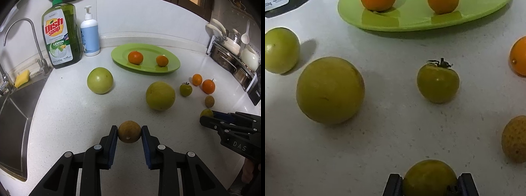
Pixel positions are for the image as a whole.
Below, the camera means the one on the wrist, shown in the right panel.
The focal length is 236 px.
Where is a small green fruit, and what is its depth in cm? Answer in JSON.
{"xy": [429, 185], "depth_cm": 10.9}
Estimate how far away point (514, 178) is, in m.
0.13
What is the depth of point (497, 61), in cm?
19.2
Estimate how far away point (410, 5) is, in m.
0.26
